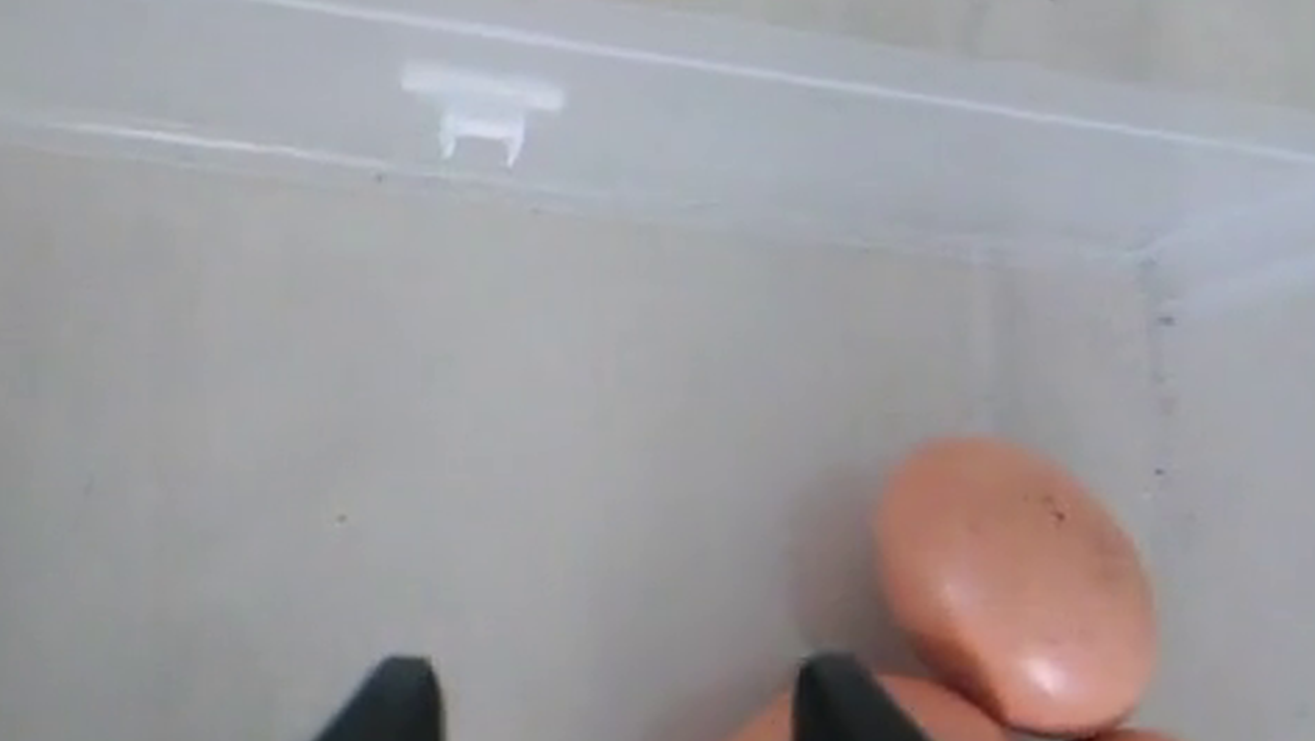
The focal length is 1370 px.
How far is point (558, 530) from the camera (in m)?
0.263
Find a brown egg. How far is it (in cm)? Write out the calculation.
Location: (1018, 589)
Edge pixels: (899, 468), (1135, 705)
Size in pixels = sqrt((1135 - 899)**2 + (705 - 468)**2) = 334 px
Real size ~ 5.8 cm
Depth = focal length * real size / size in pixels = 1370 * 5.8 / 334 = 23.8 cm
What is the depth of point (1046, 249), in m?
0.316
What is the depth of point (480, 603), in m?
0.255
